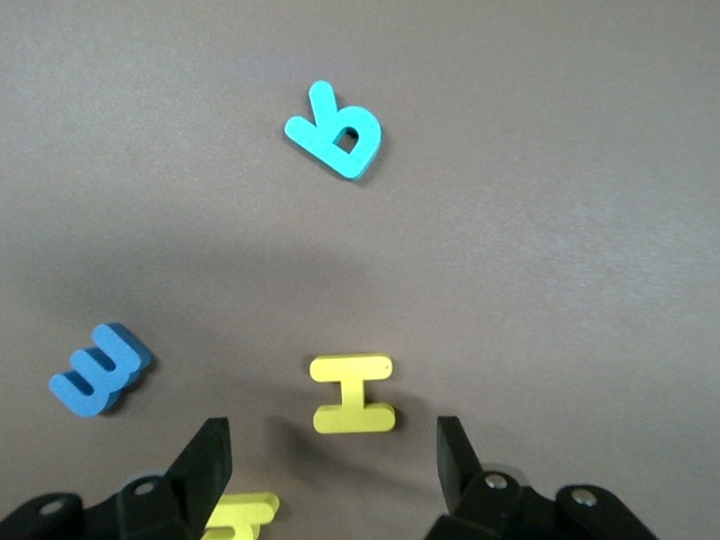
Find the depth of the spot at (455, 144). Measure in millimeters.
In camera coordinates, the spot at (455, 144) has a depth of 171 mm.
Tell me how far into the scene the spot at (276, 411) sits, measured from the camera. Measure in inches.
Seen from the camera, the spot at (276, 411) lies at a depth of 7.0 in.
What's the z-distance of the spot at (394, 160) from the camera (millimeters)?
The spot at (394, 160) has a depth from the camera of 172 mm.
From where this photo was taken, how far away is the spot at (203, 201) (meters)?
The camera is separated from the spot at (203, 201) by 0.177 m.
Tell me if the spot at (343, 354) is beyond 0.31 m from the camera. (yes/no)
No
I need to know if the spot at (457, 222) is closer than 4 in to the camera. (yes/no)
No
